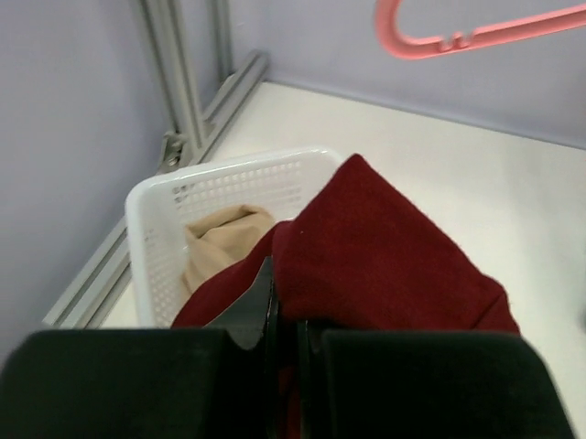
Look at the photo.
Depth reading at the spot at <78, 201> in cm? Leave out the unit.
39.9
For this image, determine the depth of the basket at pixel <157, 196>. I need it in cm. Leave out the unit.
41.3
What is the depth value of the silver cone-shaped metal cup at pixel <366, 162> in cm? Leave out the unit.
no silver cone-shaped metal cup in this image
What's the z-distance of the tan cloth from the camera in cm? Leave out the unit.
37.5
